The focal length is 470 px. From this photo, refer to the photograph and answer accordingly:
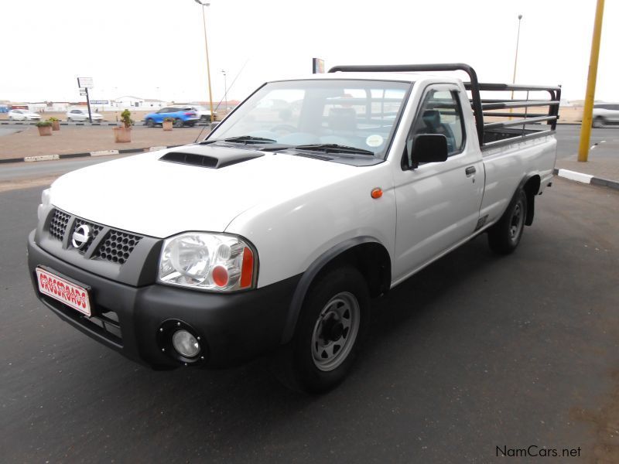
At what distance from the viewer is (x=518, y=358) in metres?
3.14

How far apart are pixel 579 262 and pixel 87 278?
4.73 metres

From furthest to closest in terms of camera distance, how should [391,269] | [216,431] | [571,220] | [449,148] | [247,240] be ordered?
[571,220] → [449,148] → [391,269] → [216,431] → [247,240]

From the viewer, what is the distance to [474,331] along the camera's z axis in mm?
3508

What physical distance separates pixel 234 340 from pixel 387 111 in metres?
1.94

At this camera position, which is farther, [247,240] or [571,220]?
[571,220]

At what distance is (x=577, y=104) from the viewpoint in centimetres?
7706

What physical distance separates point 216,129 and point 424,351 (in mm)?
2391

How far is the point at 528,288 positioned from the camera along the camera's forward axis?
14.1 feet

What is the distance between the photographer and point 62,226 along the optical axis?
2.57m

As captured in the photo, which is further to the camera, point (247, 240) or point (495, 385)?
point (495, 385)

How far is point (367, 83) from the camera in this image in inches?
135

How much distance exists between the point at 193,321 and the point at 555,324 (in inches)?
113

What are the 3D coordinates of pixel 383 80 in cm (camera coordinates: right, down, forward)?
(53, -109, 341)

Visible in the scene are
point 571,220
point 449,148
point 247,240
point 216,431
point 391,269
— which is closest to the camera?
point 247,240

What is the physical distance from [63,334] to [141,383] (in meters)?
0.97

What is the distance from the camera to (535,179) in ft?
17.1

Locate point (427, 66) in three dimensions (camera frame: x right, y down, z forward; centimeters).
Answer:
(109, -154, 439)

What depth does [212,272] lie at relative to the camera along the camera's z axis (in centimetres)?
206

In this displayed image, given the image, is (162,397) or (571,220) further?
(571,220)

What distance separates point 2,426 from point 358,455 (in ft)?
6.04

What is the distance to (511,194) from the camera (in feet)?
15.6

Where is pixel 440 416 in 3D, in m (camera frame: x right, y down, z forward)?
(0.71, 0.99, 2.55)
